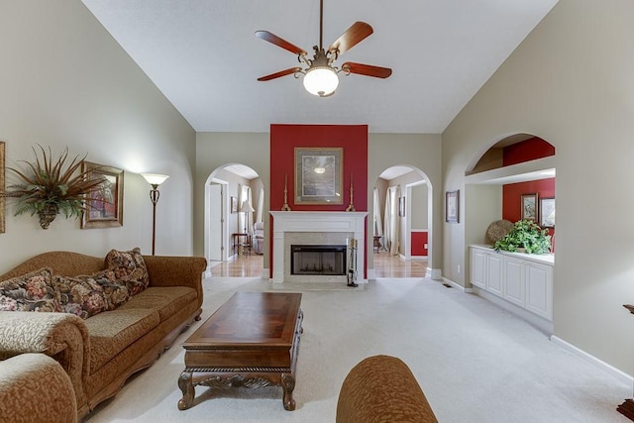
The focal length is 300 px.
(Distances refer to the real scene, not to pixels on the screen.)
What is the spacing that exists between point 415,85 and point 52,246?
16.1 feet

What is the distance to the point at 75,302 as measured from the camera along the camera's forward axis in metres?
2.38

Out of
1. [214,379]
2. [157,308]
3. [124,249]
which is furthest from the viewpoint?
[124,249]

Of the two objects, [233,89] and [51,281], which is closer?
[51,281]

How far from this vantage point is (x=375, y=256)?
30.1 feet

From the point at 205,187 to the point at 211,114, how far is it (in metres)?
1.45

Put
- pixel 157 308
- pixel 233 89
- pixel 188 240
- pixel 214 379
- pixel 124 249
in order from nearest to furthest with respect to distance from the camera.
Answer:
pixel 214 379
pixel 157 308
pixel 124 249
pixel 233 89
pixel 188 240

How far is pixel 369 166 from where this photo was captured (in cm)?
591

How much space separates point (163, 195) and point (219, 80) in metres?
1.98

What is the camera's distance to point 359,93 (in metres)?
4.82

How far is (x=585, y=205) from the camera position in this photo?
2.83 meters

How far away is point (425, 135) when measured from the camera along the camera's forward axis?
5.95 m

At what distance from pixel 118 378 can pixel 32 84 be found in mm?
2506

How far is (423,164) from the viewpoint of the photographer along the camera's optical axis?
5965mm

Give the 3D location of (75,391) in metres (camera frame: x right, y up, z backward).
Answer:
(-1.42, -1.06, -1.77)

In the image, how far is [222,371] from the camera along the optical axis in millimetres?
2047

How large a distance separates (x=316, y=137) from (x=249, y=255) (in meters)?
4.89

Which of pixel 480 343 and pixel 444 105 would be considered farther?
pixel 444 105

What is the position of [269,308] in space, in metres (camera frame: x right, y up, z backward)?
(-0.43, -0.88, -2.73)

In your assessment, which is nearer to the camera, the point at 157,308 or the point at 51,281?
the point at 51,281

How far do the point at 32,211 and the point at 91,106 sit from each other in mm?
1312

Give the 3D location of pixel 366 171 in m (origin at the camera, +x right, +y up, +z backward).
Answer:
(0.93, 0.75, -5.69)

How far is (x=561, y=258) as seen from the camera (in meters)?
3.10
